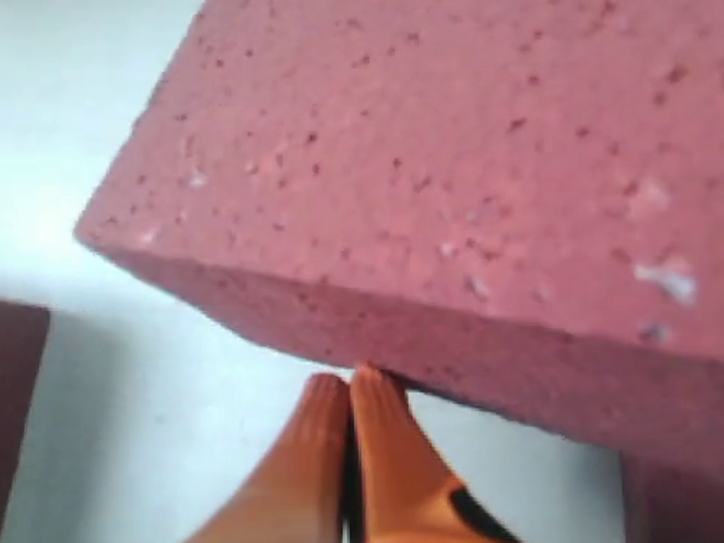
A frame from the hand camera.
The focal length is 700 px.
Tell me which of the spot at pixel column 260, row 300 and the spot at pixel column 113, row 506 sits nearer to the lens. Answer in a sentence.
Looking at the spot at pixel column 260, row 300 and the spot at pixel column 113, row 506, what sits nearer the lens is the spot at pixel column 260, row 300.
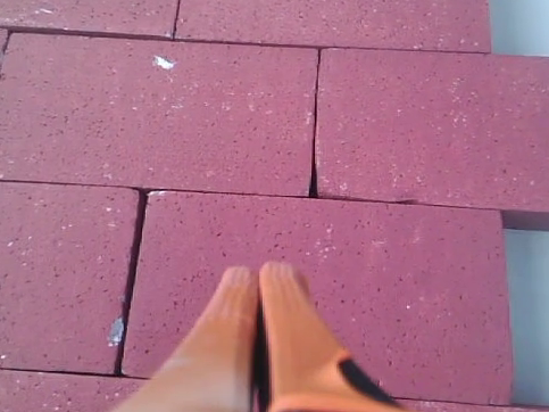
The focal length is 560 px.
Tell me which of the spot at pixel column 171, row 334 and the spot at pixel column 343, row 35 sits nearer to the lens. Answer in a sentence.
Looking at the spot at pixel column 171, row 334 and the spot at pixel column 343, row 35, what sits nearer the lens is the spot at pixel column 171, row 334.
